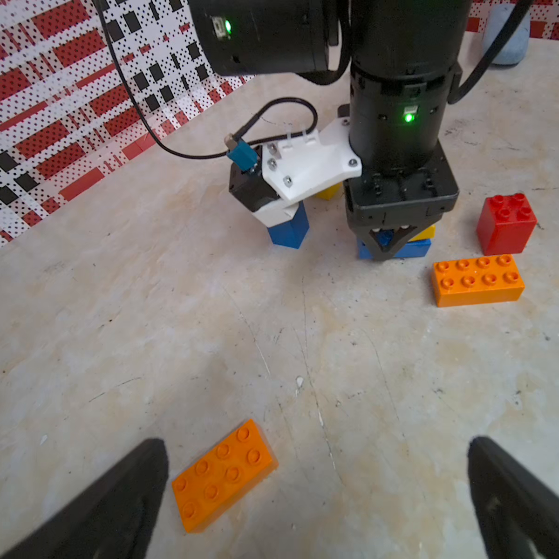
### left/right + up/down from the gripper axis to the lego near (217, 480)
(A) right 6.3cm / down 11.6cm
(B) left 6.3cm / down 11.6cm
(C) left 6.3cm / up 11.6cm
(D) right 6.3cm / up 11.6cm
(B) left 6.3cm / down 11.6cm

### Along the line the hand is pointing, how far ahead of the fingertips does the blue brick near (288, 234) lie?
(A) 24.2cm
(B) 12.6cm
(A) 24.2cm

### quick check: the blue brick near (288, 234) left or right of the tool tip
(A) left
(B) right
(A) left

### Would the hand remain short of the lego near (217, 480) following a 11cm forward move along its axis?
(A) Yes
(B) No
(B) No

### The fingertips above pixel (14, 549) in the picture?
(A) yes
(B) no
(A) yes

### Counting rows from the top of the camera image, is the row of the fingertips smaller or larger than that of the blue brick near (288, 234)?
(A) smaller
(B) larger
(B) larger

